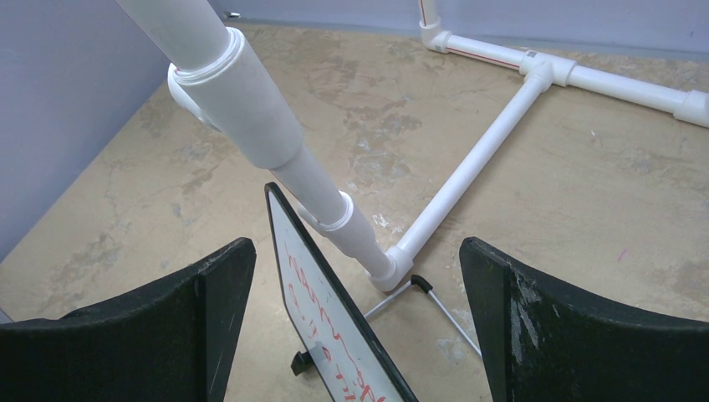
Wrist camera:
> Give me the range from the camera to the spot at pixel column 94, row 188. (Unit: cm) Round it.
About 67 centimetres.
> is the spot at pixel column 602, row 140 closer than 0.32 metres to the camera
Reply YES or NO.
NO.
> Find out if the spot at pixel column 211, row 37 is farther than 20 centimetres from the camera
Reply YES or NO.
NO.
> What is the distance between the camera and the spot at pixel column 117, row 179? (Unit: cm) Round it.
About 66 centimetres.
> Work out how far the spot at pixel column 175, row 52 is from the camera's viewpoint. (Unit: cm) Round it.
About 13 centimetres.
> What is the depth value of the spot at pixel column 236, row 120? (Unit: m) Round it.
About 0.16 metres.
